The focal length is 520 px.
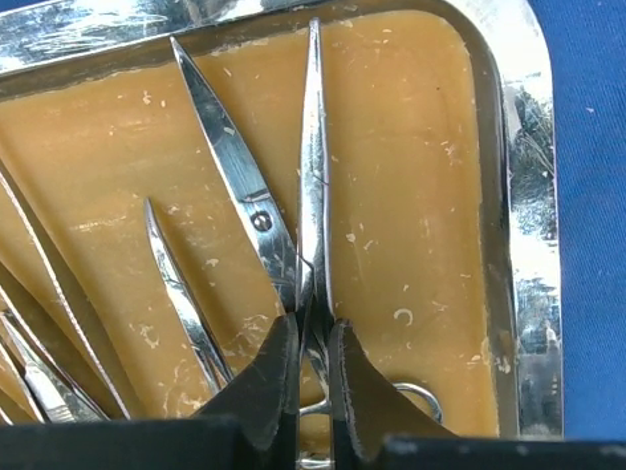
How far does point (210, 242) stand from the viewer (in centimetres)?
14.5

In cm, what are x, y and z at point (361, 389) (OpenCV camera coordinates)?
(0.9, 2.7, 9.1)

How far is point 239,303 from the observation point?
152 mm

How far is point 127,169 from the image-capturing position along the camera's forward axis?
13.9cm

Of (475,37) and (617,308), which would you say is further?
(617,308)

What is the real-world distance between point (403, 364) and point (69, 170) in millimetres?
109

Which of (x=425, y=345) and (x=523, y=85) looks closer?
(x=523, y=85)

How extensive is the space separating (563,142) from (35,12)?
5.11 inches

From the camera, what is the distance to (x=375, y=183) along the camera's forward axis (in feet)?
0.453

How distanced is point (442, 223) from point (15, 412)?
0.147 meters

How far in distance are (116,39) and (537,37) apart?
0.096m

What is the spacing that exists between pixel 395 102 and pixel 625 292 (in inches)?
3.45

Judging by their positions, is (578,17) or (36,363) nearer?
(578,17)

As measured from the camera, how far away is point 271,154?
136 mm

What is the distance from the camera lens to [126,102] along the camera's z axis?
13.3 centimetres

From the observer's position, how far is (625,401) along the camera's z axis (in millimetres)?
161

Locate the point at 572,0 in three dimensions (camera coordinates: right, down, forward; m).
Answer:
(0.061, -0.055, 0.124)

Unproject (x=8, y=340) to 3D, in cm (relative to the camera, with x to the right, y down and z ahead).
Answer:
(-9.3, 3.2, 15.8)

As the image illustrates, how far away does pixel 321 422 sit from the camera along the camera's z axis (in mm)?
166

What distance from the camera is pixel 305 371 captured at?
0.158m

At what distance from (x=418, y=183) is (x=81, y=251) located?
0.095m
